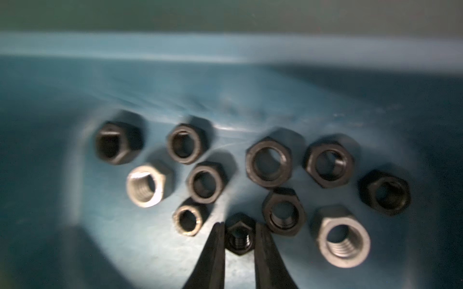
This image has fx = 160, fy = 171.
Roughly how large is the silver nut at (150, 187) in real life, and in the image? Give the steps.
True span ≈ 2.3 cm
Edges: (144, 165), (155, 204)
Apparent span = √((155 - 144)² + (204 - 165)²) = 41 px
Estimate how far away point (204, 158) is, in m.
0.102
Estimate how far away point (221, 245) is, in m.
0.078
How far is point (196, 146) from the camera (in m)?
0.091
